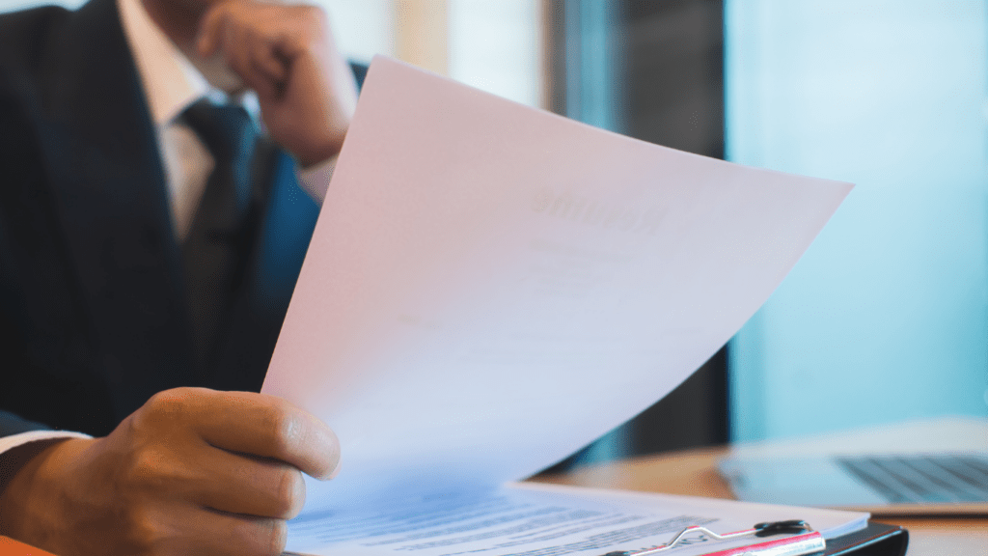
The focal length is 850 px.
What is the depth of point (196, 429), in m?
0.26
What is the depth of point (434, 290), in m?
0.27
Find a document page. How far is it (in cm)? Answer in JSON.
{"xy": [516, 283], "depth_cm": 28.4}
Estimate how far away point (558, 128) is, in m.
0.27
